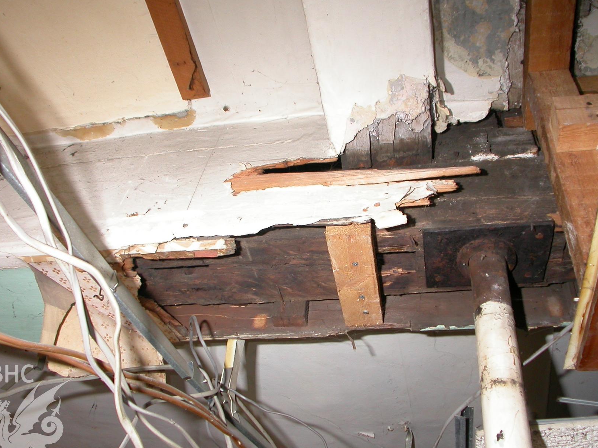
> Along the viewing direction, how far away is the rusty metal plate at (510, 233)?
[A] 0.16 m
[B] 0.09 m
[C] 0.29 m
[D] 0.53 m
D
> Tell me how long the pale new timber block at (355, 273) is, end to end.
[A] 1.24 m
[B] 0.12 m
[C] 0.27 m
[D] 0.58 m
B
> How broad is the pale new timber block at (355, 273)?
[A] 0.22 m
[B] 0.11 m
[C] 0.05 m
C
> How long is the rusty metal plate at (510, 233) in reality?
[A] 0.32 m
[B] 0.70 m
[C] 0.15 m
C
> What depth would a depth sensor at the camera report for the pale new timber block at (355, 273)?
[A] 0.58 m
[B] 1.32 m
[C] 0.88 m
A
